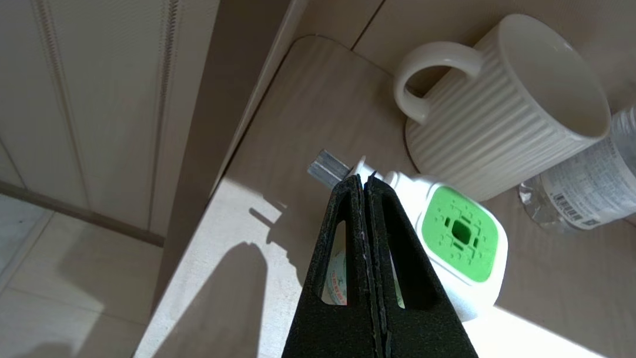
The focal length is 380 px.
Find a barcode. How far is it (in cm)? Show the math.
Location: (559, 198)
Edges: (554, 195), (578, 220)
Span in the image = √((578 - 554)² + (220 - 195)²) = 35 px
Physical span ≈ 2.6 cm
Distance = focal length · physical span / span in the image = 380 · 2.6 / 35 = 28.2 cm
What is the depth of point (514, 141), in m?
0.220
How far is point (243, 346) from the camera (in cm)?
18.3
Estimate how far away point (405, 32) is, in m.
0.277
